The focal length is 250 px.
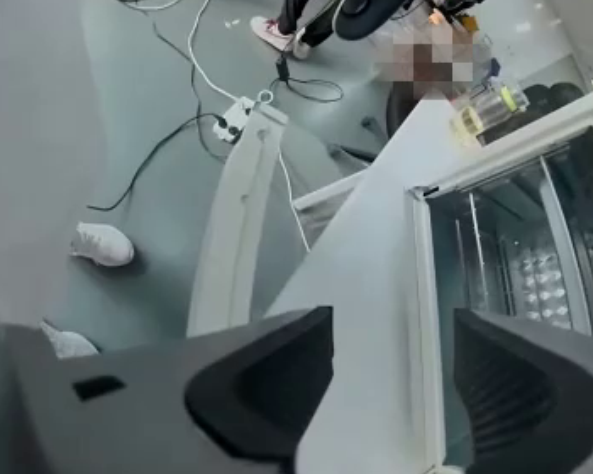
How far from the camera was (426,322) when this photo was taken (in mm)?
259

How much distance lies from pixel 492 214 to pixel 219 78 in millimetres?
1182

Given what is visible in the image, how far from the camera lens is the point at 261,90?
1122mm

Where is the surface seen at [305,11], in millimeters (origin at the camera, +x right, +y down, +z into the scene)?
(-58, -1601, 1451)

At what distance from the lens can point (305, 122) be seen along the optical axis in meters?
1.203

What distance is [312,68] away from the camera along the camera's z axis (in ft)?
4.337

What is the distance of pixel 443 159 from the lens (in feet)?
1.334

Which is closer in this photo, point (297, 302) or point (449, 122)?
point (297, 302)

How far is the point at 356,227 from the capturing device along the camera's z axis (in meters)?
0.281

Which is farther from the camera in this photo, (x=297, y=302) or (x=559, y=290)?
(x=559, y=290)

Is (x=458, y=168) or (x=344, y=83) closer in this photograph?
(x=458, y=168)

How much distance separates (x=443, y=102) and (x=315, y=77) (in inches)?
41.45

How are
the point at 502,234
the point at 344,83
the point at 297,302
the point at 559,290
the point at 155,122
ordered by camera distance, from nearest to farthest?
the point at 297,302, the point at 559,290, the point at 502,234, the point at 155,122, the point at 344,83

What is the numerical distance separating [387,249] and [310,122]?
1103mm

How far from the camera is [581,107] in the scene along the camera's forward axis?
11.1 centimetres

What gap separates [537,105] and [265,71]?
137.5cm

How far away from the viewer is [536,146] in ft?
0.529

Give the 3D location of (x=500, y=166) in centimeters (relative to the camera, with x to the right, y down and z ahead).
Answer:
(21.0, -6.8, 20.1)

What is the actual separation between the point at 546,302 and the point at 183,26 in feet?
5.340

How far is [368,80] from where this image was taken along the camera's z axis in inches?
62.01

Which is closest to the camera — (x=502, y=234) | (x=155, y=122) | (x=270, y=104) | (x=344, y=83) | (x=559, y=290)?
(x=559, y=290)

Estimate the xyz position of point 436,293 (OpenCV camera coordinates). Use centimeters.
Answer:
(15.7, 7.3, 26.9)

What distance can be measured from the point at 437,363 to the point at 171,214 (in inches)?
34.53
